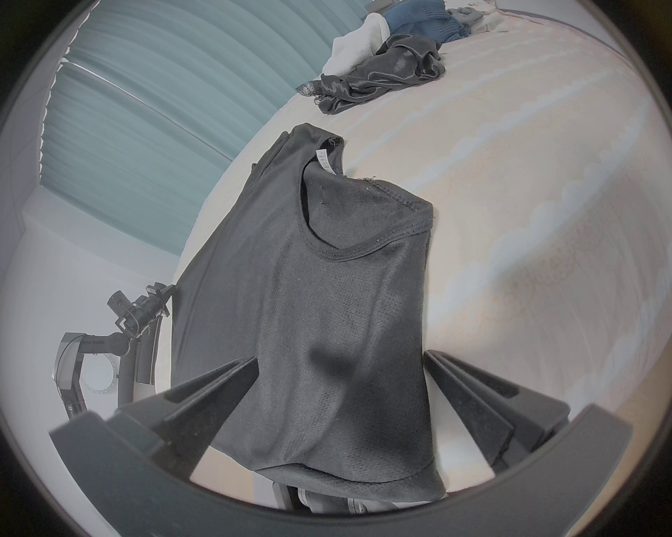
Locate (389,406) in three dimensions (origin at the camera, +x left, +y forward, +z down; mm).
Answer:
(-25, 71, 65)

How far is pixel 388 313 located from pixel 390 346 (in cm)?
1.7

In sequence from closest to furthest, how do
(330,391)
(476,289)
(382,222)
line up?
(476,289), (330,391), (382,222)

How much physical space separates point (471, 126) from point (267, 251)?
0.231 metres

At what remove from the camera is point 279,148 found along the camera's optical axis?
0.312 metres

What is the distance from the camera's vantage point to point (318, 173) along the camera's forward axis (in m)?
0.164

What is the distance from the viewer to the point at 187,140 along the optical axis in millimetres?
1035

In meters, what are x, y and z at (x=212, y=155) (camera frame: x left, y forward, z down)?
(1.066, 1.226, -0.983)

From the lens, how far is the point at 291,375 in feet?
0.393

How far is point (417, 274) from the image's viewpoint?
91 millimetres

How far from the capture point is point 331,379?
0.099 meters

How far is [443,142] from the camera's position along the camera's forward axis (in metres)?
0.112

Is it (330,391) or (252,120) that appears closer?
(330,391)

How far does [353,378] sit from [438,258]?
8.0cm

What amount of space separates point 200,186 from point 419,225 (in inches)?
81.14

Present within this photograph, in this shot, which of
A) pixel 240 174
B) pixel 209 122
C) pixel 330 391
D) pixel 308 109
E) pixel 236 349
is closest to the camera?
pixel 330 391

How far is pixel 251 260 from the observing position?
22.1cm

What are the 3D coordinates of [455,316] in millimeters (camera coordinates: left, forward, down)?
(-57, 75, 23)

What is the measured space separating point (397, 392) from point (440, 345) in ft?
0.099

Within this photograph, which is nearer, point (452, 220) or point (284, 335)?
point (452, 220)

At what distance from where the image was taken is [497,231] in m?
0.073

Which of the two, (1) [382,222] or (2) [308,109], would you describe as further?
(2) [308,109]

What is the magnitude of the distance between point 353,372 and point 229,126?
1765 millimetres
